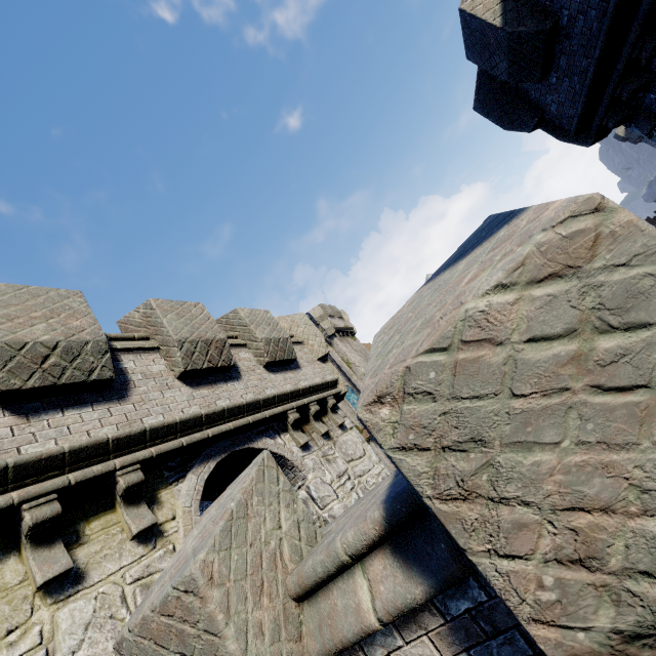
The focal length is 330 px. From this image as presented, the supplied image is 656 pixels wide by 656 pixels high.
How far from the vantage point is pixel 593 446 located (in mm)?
1182

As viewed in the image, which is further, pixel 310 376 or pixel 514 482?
pixel 310 376

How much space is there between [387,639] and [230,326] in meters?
7.87

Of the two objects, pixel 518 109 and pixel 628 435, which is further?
pixel 518 109

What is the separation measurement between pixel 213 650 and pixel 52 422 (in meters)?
3.77

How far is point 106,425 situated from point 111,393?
0.62 metres

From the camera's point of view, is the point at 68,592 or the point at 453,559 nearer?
the point at 453,559

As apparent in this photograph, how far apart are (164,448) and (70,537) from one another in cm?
146

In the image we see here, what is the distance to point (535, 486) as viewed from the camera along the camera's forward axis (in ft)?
4.15

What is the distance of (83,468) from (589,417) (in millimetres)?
5420

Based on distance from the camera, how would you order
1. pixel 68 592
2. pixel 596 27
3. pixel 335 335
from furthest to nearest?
1. pixel 335 335
2. pixel 596 27
3. pixel 68 592

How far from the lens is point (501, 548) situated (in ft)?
4.32

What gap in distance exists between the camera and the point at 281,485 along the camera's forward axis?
10.5 feet

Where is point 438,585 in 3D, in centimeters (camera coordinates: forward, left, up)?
(184, -62, -145)

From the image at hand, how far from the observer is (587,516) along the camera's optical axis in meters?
1.19

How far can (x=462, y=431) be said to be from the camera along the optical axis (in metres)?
1.39

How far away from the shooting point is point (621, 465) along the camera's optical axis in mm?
1144

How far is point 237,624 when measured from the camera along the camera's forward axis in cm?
211

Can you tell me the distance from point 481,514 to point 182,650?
2.31 meters

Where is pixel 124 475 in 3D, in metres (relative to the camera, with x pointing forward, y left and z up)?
(4.59, 2.84, -2.06)

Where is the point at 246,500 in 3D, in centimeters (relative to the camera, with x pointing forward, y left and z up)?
(282, 70, -148)

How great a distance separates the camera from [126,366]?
5762 millimetres

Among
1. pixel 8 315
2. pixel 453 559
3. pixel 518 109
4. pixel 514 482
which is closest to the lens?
pixel 514 482
